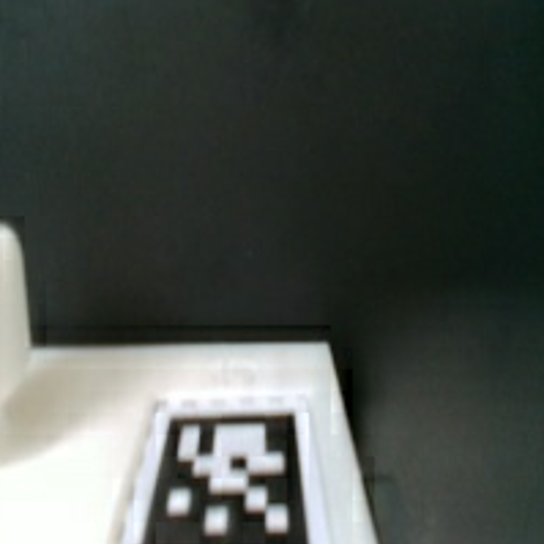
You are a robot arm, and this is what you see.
How far away from the viewer does point (378, 181) sit? Tell me briefly.
Answer:
Maybe 8.4 cm.
the depth at point (53, 148)? Tell me briefly.
Answer:
8.3 cm from the camera.
Guess how far point (345, 97) is from the lens. Tell me briefly.
Answer:
8.2 cm from the camera.
what is distance of point (452, 498) to the camera
Answer in a sentence.
Answer:
The camera is 9.6 cm from point (452, 498).
Find the distance between point (195, 313) and the camera. Answer in a sentence.
Answer:
Point (195, 313) sits about 8.8 cm away.
